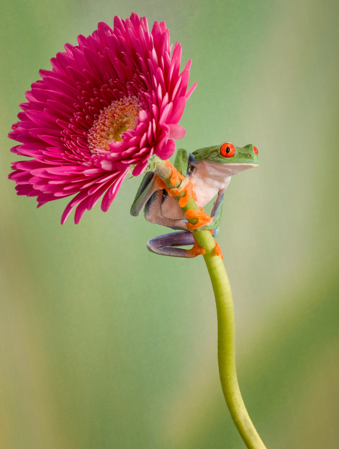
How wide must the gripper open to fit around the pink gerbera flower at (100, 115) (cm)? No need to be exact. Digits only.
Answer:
7
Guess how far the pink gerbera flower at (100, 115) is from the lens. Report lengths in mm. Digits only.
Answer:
231
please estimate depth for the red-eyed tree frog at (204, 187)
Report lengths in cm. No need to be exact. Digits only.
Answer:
24
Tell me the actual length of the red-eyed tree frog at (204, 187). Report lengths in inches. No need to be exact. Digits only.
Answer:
2
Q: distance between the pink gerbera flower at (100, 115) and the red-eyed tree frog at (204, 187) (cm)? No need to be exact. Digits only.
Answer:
5
